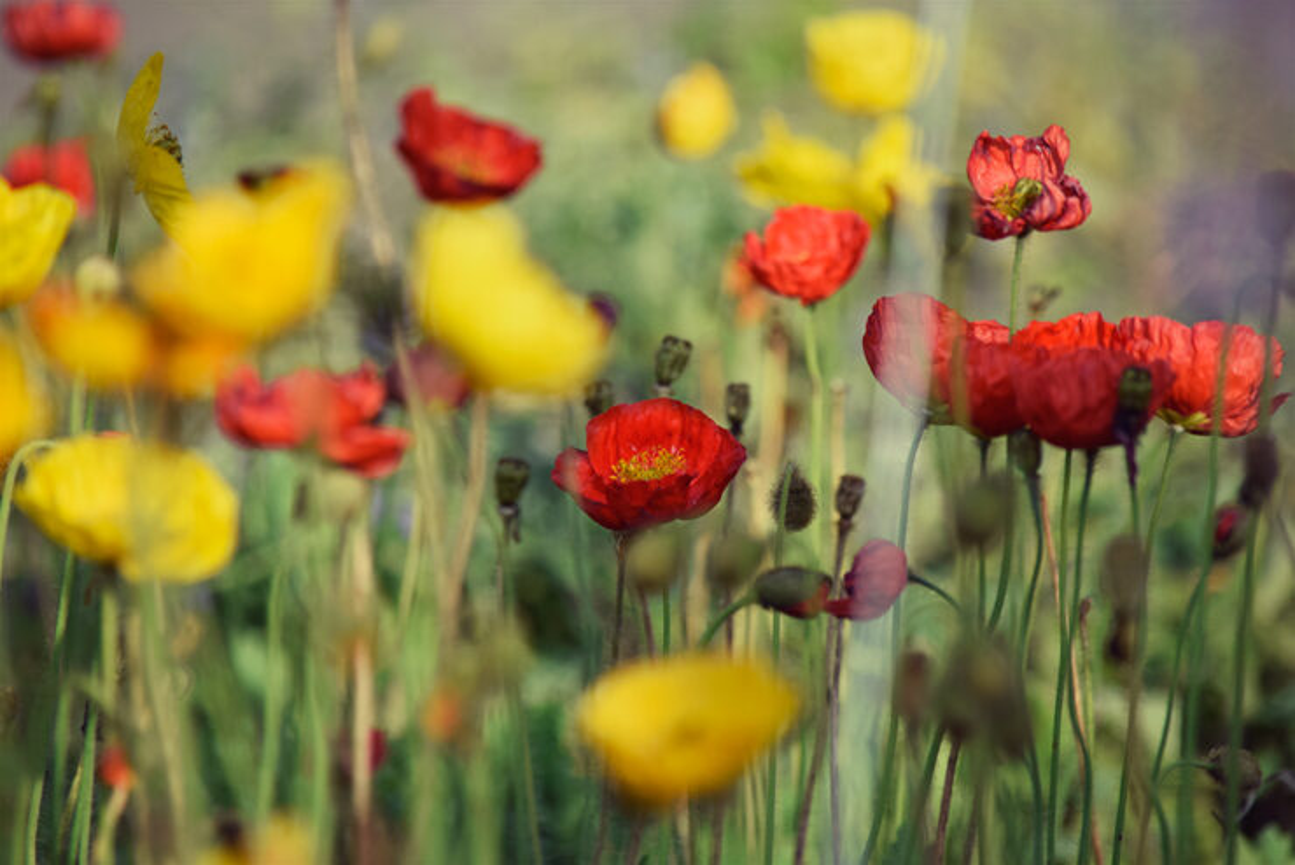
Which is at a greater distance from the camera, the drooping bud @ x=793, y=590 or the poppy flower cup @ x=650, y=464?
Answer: the poppy flower cup
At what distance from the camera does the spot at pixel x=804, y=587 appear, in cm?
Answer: approximately 71.3 cm
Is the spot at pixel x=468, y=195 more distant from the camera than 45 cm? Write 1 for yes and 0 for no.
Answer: 1
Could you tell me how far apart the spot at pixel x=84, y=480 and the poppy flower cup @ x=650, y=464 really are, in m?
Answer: approximately 0.245 m
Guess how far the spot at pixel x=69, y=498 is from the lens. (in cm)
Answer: approximately 66.9 cm
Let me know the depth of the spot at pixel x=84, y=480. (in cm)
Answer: approximately 67.6 cm
